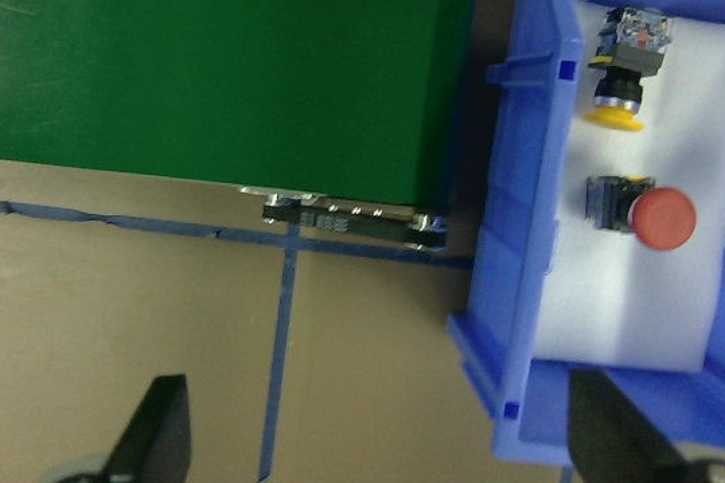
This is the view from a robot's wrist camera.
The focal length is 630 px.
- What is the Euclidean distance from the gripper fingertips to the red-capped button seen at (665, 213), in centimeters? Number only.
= 27.9
